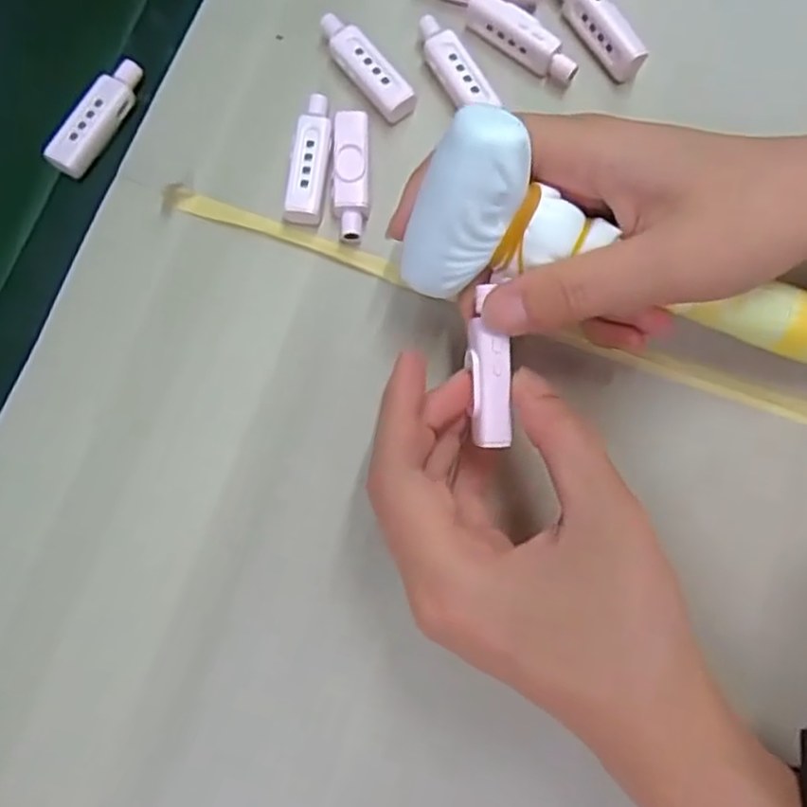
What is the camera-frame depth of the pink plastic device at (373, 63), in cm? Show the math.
Opposite edges: (322, 17), (408, 115)
Real size across the line of sight ≈ 5.8 cm
Apparent size = √((408 - 322)² + (115 - 17)²) = 130 px
Focal length ≈ 680 px
Distance = focal length · real size / apparent size = 680 · 5.8 / 130 = 30.3 cm
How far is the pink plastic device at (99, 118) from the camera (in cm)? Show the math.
Opposite edges: (137, 63), (58, 169)
Real size across the line of sight ≈ 5.8 cm
Apparent size = √((137 - 58)² + (169 - 63)²) = 132 px
Distance = focal length · real size / apparent size = 680 · 5.8 / 132 = 29.9 cm
